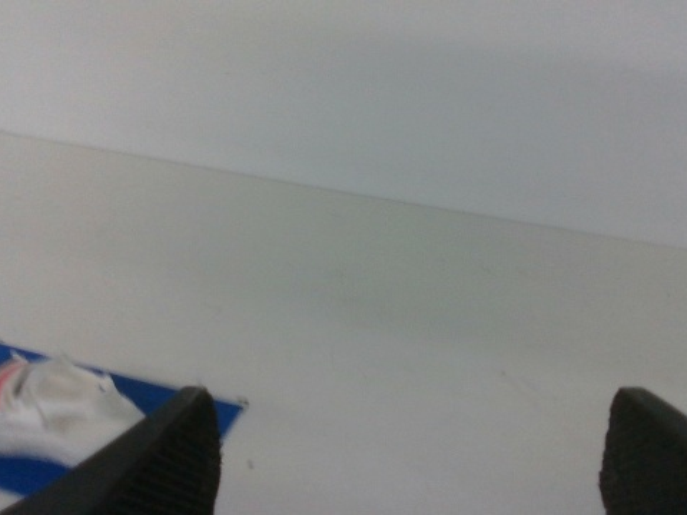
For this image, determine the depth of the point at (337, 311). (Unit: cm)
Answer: 52.5 cm
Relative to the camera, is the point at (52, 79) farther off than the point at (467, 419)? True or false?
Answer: true
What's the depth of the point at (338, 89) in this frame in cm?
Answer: 63.2 cm
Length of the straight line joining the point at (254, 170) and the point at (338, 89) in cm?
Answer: 13.8 cm
